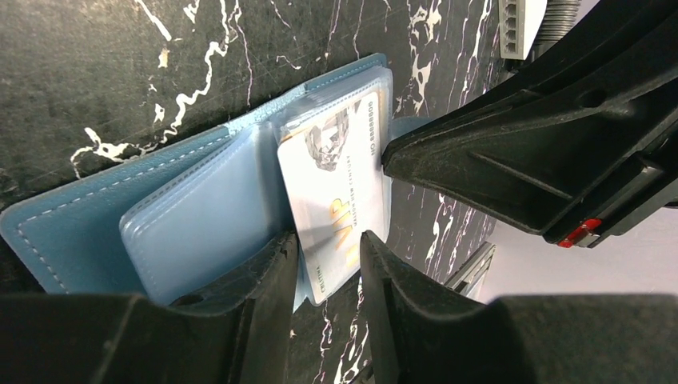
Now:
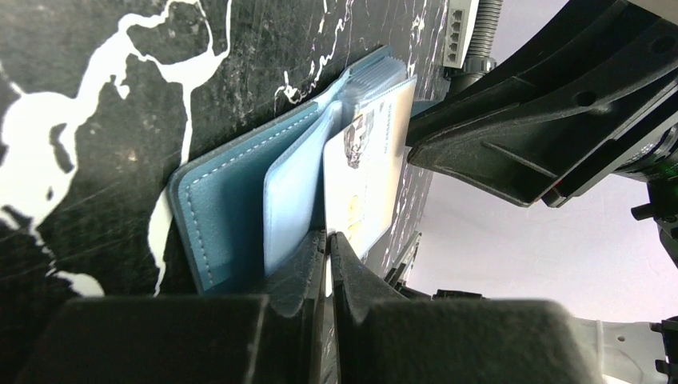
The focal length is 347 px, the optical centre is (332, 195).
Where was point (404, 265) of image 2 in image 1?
[465, 283]
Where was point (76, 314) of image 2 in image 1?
on the gripper
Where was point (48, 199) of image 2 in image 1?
out of view
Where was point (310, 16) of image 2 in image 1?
[133, 52]
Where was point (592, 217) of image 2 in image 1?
out of view
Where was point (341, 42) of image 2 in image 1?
[230, 70]
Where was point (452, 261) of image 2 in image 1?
[534, 280]
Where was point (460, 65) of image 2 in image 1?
[523, 55]
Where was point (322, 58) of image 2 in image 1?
[184, 97]
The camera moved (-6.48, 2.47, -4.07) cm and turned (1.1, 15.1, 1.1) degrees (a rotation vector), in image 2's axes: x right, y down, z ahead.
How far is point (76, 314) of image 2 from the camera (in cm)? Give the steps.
Match in image 1: it moves with the camera, so can't triangulate
Depth ≈ 3.3 cm
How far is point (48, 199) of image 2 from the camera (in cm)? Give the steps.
Match in image 1: out of view, so can't triangulate
Depth ≈ 5.4 cm
